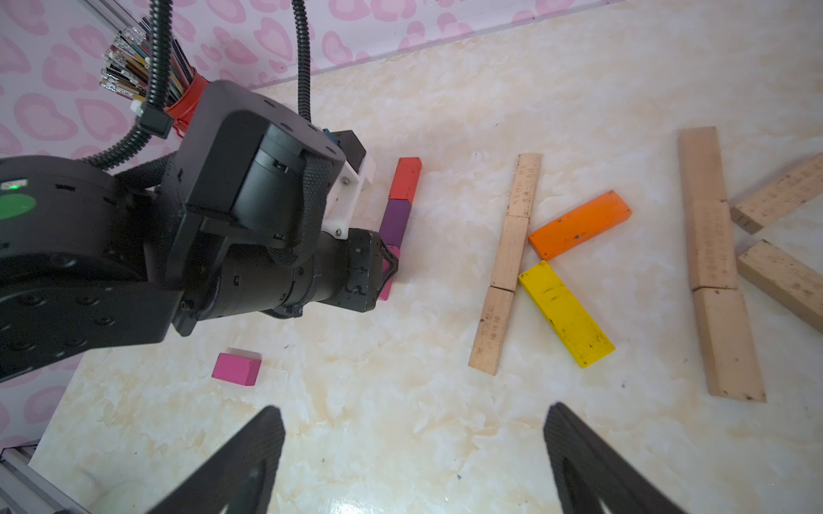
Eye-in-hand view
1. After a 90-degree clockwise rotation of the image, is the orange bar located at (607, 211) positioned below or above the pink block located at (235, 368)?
Below
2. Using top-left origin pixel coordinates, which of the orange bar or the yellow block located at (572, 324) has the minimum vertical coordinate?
The orange bar
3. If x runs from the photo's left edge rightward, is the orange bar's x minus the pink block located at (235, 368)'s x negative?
No
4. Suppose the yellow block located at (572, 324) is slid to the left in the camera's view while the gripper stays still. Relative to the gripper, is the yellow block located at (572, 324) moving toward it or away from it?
Toward it
